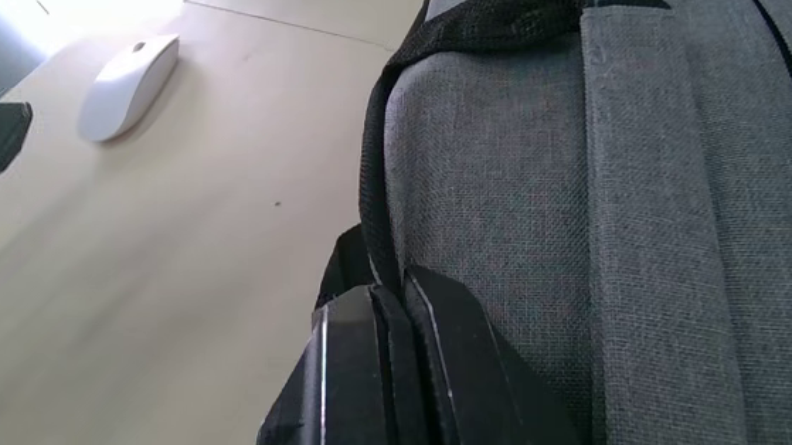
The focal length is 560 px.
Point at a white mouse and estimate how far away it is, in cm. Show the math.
Position in the image: (132, 80)
Endpoints: (90, 140), (160, 35)
Size in pixels = √((160 − 90)² + (140 − 35)²) = 126 px
Physical size ≈ 9.9 cm
Depth = focal length × physical size / size in pixels = 560 × 9.9 / 126 = 44.0 cm
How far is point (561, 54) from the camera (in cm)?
12.4
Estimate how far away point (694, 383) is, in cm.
7.6
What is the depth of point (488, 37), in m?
0.127
